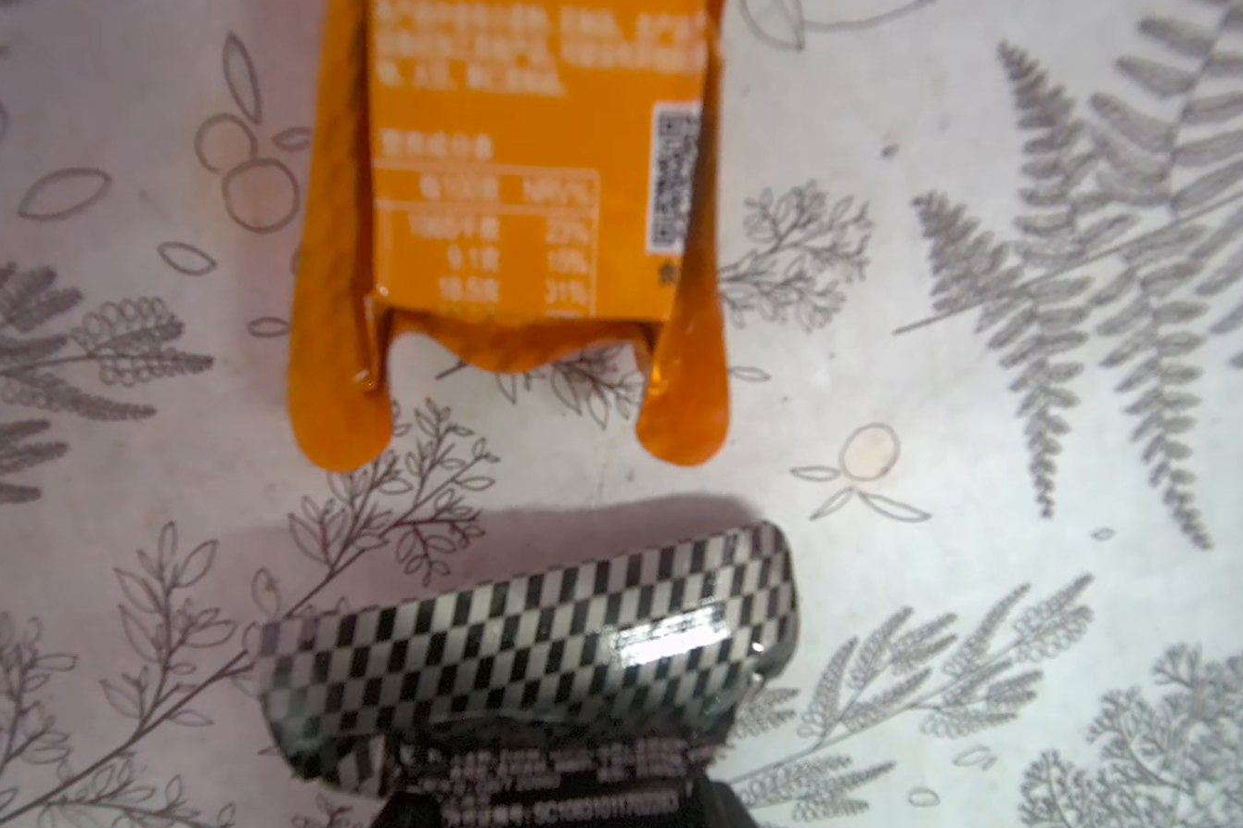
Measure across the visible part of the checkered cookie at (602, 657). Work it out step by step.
Physical size ≈ 7.0 cm
Endpoints: (271, 725), (796, 618)
Size in pixels = sqrt((796 - 271)^2 + (725 - 618)^2) = 536 px
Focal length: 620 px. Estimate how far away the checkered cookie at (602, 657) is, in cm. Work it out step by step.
Distance from the camera = focal length * physical size / size in pixels = 620 * 7.0 / 536 = 8.1 cm
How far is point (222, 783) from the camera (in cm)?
9.1
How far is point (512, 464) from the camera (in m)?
0.083
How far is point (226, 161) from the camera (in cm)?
7.3
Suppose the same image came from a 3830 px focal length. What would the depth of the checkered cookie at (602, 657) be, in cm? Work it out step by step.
Distance from the camera = focal length * physical size / size in pixels = 3830 * 7.0 / 536 = 50.0 cm
